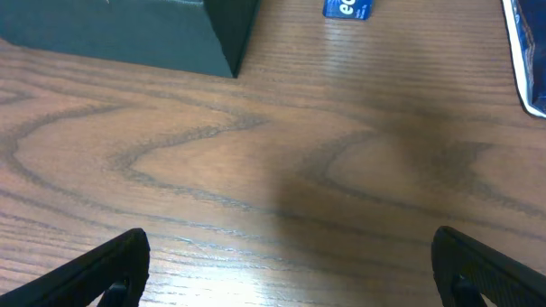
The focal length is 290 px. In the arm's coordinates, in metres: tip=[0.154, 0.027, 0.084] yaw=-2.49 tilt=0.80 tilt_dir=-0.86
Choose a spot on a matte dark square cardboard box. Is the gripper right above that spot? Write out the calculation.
Matte dark square cardboard box: pixel (157, 31)
Spot straight below the gripper: (295, 253)
Offset right in the image ≈ -0.088 m
Offset up in the image ≈ 0.135 m
Image right, in the arm's axes = (cos(yaw), sin(yaw)) = (cos(-2.49), sin(-2.49)) = (-0.795, -0.606)
Image up, in the arm's axes = (-sin(yaw), cos(yaw)) = (0.606, -0.795)
Move = offset right × image right + offset up × image up = -0.088 × (-0.795, -0.606) + 0.135 × (0.606, -0.795) = (0.152, -0.054) m
Target = tip + move = (0.154, 0.027) + (0.152, -0.054) = (0.306, -0.027) m
Distance to move = √(0.152² + (-0.054)²) = 0.161 m
Lined up (within 0.02 m)? 0.161 ≥ 0.02, so no
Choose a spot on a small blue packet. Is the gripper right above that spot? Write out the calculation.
Small blue packet: pixel (341, 4)
Spot straight below the gripper: (295, 253)
Offset right in the image ≈ 0.037 m
Offset up in the image ≈ 0.184 m
Image right, in the arm's axes = (cos(yaw), sin(yaw)) = (cos(-2.49), sin(-2.49)) = (-0.795, -0.606)
Image up, in the arm's axes = (-sin(yaw), cos(yaw)) = (0.606, -0.795)
Move = offset right × image right + offset up × image up = 0.037 × (-0.795, -0.606) + 0.184 × (0.606, -0.795) = (0.082, -0.169) m
Target = tip + move = (0.154, 0.027) + (0.082, -0.169) = (0.236, -0.142) m
Distance to move = √(0.082² + (-0.169)²) = 0.188 m
Lined up (within 0.02 m)? 0.188 ≥ 0.02, so no
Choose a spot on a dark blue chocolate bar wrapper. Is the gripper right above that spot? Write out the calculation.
Dark blue chocolate bar wrapper: pixel (536, 10)
Spot straight below the gripper: (295, 253)
Offset right in the image ≈ 0.179 m
Offset up in the image ≈ 0.168 m
Image right, in the arm's axes = (cos(yaw), sin(yaw)) = (cos(-2.49), sin(-2.49)) = (-0.795, -0.606)
Image up, in the arm's axes = (-sin(yaw), cos(yaw)) = (0.606, -0.795)
Move = offset right × image right + offset up × image up = 0.179 × (-0.795, -0.606) + 0.168 × (0.606, -0.795) = (-0.040, -0.242) m
Target = tip + move = (0.154, 0.027) + (-0.040, -0.242) = (0.114, -0.215) m
Distance to move = √((-0.040)² + (-0.242)²) = 0.245 m
Lined up (within 0.02 m)? 0.245 ≥ 0.02, so no
